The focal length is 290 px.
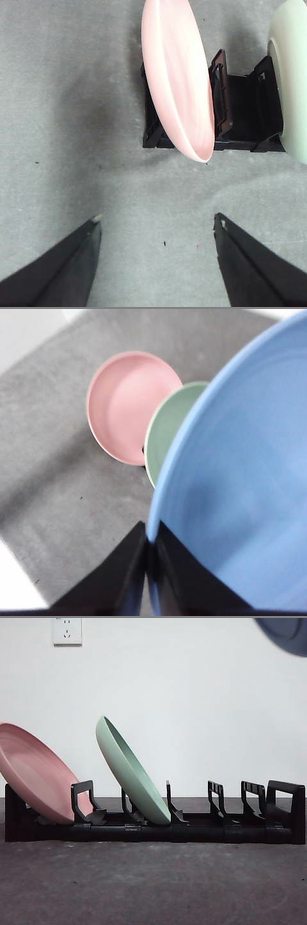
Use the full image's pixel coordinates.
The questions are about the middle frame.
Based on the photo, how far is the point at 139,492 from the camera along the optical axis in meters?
0.541

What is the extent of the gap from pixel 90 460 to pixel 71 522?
0.133 metres

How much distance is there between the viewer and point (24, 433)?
0.669m

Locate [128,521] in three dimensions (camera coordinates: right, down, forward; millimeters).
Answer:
(-45, 105, 515)

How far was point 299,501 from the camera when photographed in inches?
7.17

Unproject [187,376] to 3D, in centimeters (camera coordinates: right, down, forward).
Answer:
(7.9, -19.9, 66.8)

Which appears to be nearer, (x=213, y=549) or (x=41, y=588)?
(x=213, y=549)

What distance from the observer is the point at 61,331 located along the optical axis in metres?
0.851

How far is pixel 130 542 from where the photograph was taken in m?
0.100

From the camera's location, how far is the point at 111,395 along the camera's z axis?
20.70 inches

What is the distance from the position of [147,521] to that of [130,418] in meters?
0.193

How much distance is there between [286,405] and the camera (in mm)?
154

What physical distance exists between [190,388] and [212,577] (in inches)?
14.93

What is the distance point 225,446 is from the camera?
148 millimetres

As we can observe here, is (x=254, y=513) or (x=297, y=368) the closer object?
(x=297, y=368)

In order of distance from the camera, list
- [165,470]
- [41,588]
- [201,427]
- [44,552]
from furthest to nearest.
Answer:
[44,552] > [41,588] > [201,427] > [165,470]

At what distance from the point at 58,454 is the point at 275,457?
1.745 feet
